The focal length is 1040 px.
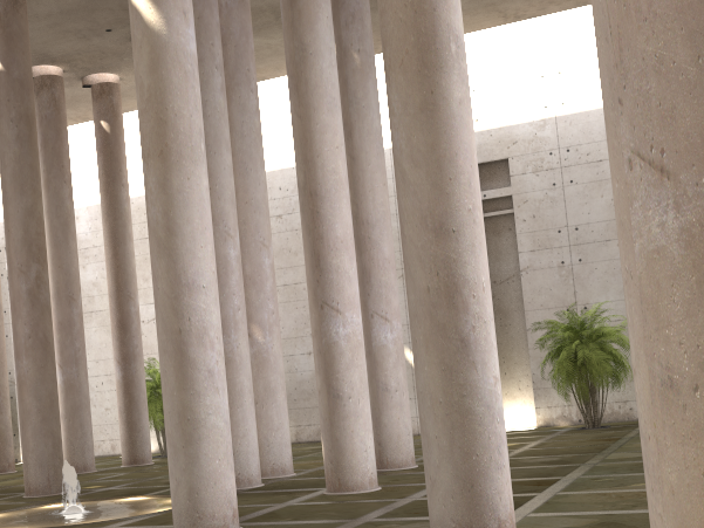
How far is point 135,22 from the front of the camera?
42.0 feet

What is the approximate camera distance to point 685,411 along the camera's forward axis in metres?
6.36

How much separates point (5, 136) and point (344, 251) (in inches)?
333

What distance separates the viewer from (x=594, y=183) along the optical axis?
92.4ft

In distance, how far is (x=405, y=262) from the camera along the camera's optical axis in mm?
10042

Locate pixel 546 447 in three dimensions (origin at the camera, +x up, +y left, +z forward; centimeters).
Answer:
(-370, -389, 2106)

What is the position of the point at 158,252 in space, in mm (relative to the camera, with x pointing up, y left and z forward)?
(144, 2334, 12438)

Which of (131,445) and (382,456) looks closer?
(382,456)

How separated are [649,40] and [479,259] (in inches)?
141

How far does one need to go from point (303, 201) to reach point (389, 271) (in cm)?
372

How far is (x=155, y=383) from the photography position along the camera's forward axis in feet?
98.2

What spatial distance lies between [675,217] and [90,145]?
29614 mm

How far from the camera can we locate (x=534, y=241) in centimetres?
2858

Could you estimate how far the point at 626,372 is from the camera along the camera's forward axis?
2547 cm

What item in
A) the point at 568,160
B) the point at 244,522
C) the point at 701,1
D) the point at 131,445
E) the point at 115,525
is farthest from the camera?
the point at 568,160

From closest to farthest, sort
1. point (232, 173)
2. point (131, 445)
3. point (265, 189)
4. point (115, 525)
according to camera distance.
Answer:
point (115, 525)
point (232, 173)
point (265, 189)
point (131, 445)

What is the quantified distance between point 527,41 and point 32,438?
1720 centimetres

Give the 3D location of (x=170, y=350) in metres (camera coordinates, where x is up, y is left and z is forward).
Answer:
(-1.03, 2.17, 12.27)

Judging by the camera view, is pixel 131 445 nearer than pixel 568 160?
Yes

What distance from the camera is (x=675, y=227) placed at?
6451 mm

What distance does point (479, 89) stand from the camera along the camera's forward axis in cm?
2943

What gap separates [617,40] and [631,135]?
0.61 metres

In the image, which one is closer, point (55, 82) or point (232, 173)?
point (232, 173)
